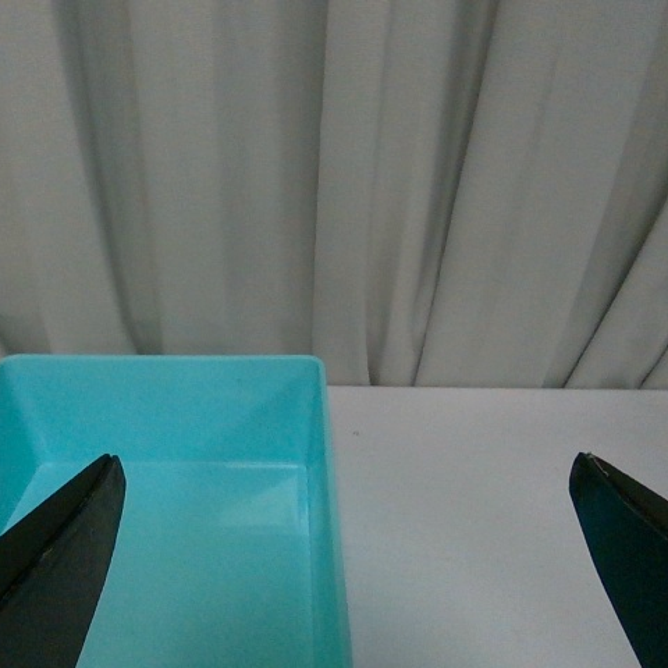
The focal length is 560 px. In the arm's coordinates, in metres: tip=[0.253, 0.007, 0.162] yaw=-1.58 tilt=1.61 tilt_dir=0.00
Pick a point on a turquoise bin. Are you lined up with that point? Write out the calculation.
Turquoise bin: pixel (226, 574)
Where the gripper would land if lowered vertically: below the picture
Gap right in the picture ~ -0.047 m
Gap up in the picture ~ 0.176 m
Picture right, in the arm's axes = (cos(yaw), sin(yaw)) = (cos(-1.58), sin(-1.58)) = (-0.009, -1.000)
Picture up, in the arm's axes = (-sin(yaw), cos(yaw)) = (1.000, -0.009)
Move = gap right * picture right + gap up * picture up = -0.047 * (-0.009, -1.000) + 0.176 * (1.000, -0.009) = (0.176, 0.045) m
Goal = tip + move = (0.253, 0.007) + (0.176, 0.045) = (0.429, 0.052) m
Length of the move = sqrt(0.176**2 + 0.045**2) = 0.182 m
Lined up (within 0.02 m)? 0.182 >= 0.02, so no
